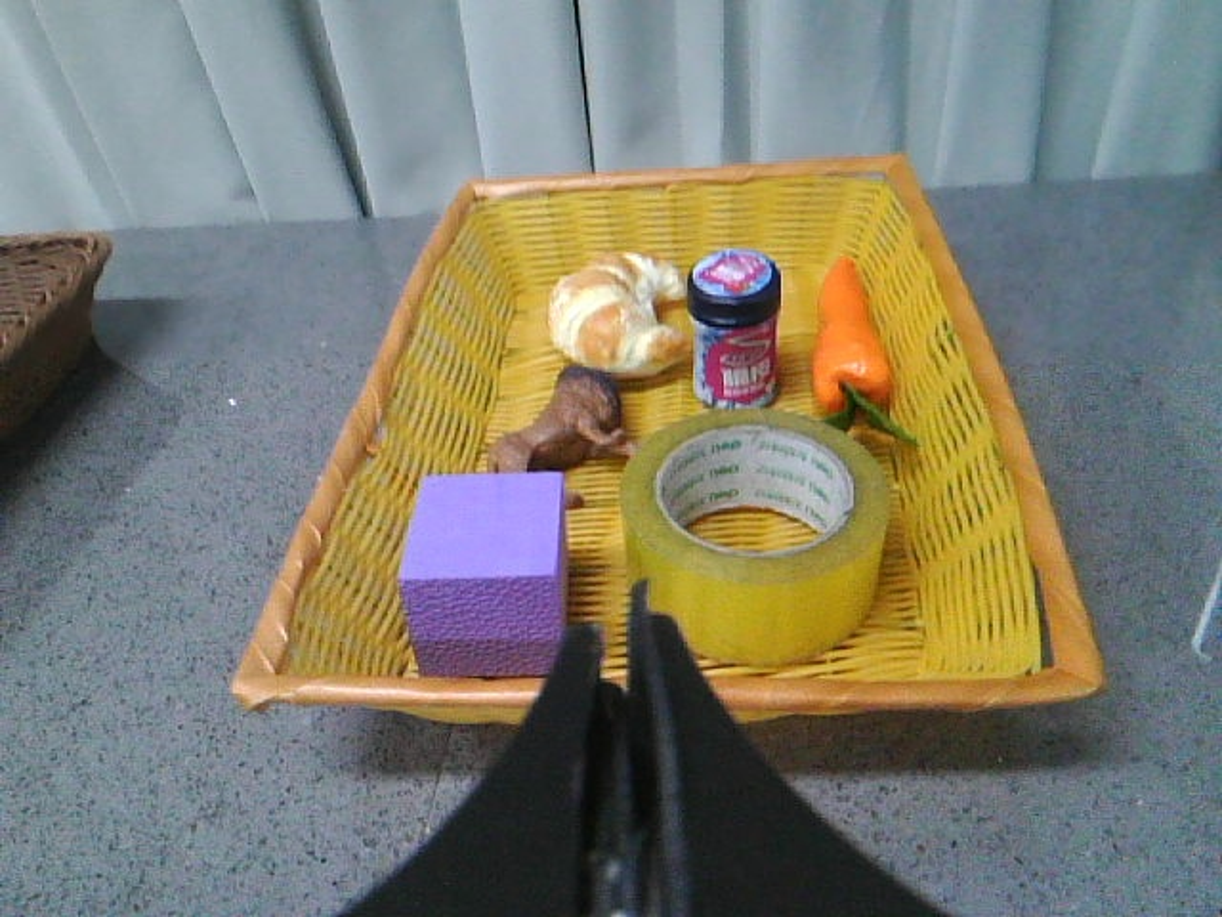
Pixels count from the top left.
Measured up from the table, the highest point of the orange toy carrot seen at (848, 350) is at 5 cm.
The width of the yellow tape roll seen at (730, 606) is 10 cm.
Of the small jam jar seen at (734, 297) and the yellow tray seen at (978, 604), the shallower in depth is the yellow tray.
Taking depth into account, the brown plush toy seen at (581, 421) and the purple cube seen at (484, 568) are 14 cm apart.
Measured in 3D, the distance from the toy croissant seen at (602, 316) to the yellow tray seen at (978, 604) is 25 cm.
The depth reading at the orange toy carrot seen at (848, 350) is 48 cm.
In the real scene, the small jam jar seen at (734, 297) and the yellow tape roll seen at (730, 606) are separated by 17 cm, point to point.
